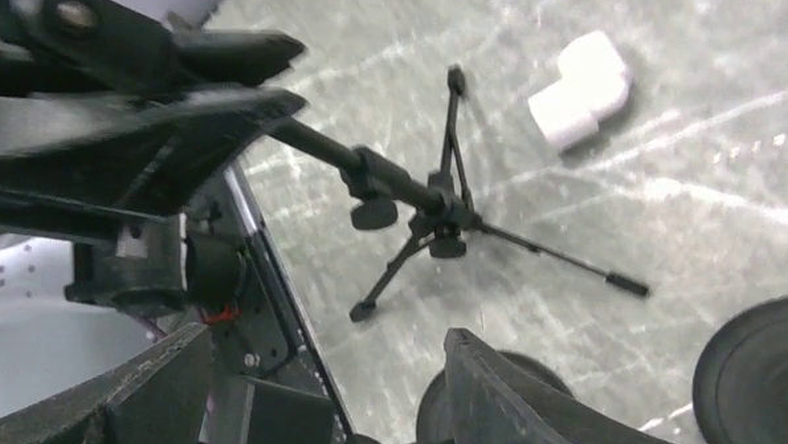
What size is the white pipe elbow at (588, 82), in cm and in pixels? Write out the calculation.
Real span ≈ 6.0 cm
Edges: (541, 130), (618, 53)
Span in pixels = √((618 − 541)² + (130 − 53)²) = 109 px
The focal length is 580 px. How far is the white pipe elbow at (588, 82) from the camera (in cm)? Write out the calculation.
Depth = focal length × real span / span in pixels = 580 × 6.0 / 109 = 31.9 cm
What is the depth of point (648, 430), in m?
0.33
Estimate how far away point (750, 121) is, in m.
0.32
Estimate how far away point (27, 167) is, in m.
0.18
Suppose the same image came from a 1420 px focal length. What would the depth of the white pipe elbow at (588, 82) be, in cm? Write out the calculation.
Depth = focal length × real span / span in pixels = 1420 × 6.0 / 109 = 78.2 cm
